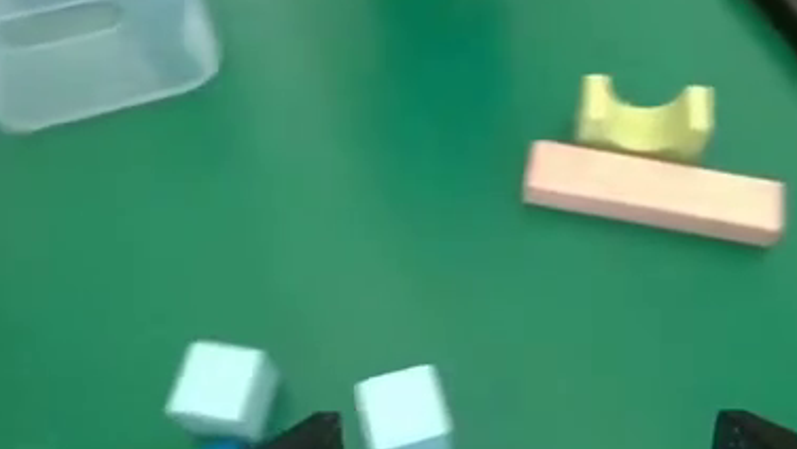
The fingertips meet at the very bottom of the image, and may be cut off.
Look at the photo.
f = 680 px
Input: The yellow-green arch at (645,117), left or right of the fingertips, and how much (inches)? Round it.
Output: Right: 3 inches
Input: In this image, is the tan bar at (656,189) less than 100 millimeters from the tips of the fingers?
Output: No
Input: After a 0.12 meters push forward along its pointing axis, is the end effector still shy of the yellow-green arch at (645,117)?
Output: Yes
